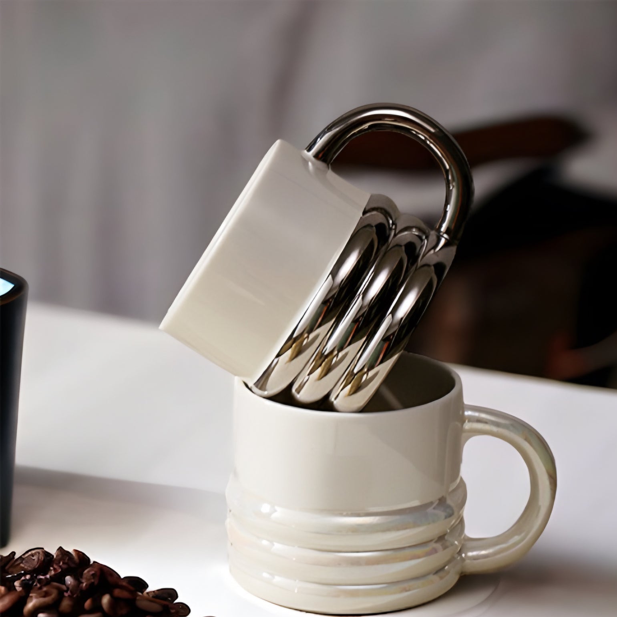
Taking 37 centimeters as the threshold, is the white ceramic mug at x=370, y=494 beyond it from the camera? Yes.
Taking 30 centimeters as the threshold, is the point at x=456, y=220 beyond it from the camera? Yes.
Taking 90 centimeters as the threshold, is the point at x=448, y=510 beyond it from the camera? No.
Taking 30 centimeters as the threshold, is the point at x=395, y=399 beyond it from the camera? Yes.
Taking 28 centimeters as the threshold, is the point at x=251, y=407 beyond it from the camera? Yes.
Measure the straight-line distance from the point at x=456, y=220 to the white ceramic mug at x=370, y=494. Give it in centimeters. 10.5
